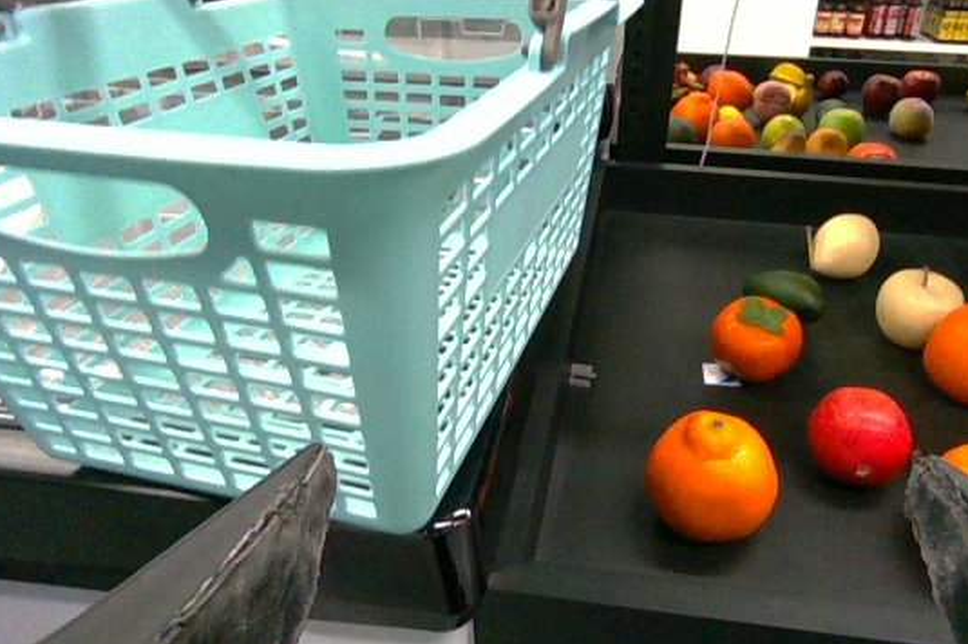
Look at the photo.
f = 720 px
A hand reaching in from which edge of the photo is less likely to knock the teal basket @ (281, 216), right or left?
right

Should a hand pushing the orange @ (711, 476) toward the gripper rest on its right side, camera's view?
yes

